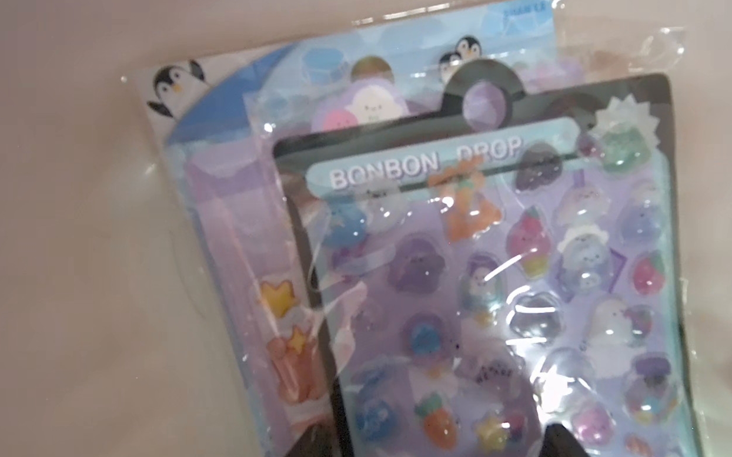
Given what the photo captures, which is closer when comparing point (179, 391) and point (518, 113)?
point (518, 113)

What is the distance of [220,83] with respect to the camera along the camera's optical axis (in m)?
0.10

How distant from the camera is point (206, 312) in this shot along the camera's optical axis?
4.44 inches

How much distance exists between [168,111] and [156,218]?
0.083 feet

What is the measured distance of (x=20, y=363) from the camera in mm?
112

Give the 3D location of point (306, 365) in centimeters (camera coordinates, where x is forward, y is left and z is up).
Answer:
(10.9, 1.5, -3.4)

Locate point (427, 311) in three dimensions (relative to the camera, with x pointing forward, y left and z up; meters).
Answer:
(0.103, -0.017, -0.021)

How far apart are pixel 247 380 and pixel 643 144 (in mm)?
119

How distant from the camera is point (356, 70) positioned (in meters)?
0.10

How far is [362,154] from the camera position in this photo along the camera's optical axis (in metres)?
0.10

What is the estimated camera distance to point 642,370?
0.10m

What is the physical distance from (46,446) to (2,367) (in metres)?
0.02

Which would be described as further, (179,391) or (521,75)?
(179,391)

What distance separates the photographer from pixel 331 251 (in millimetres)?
102

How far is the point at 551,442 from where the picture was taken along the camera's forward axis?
0.08 metres

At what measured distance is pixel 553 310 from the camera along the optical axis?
10.2cm

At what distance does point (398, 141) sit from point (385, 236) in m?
0.02

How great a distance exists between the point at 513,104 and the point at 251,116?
0.209 ft

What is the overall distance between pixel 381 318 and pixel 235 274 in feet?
0.13

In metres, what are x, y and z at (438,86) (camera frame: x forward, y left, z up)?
(0.094, -0.018, 0.032)
